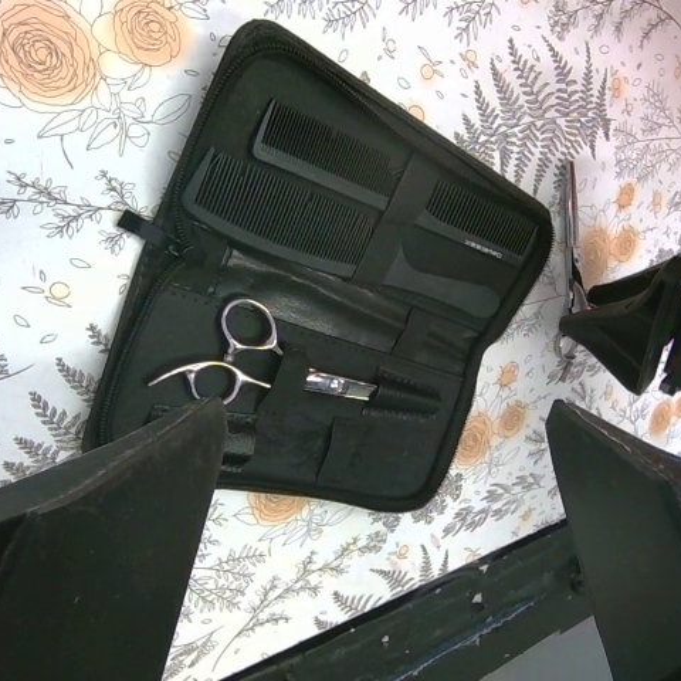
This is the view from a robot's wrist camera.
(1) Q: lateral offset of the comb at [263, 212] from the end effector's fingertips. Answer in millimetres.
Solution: 59 mm to the left
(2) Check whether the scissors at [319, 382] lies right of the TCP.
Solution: no
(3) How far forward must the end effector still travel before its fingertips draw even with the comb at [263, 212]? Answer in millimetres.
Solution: 130 mm
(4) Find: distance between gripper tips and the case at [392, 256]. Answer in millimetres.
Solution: 167 mm
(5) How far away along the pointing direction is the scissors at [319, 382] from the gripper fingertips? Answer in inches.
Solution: 3.8 in
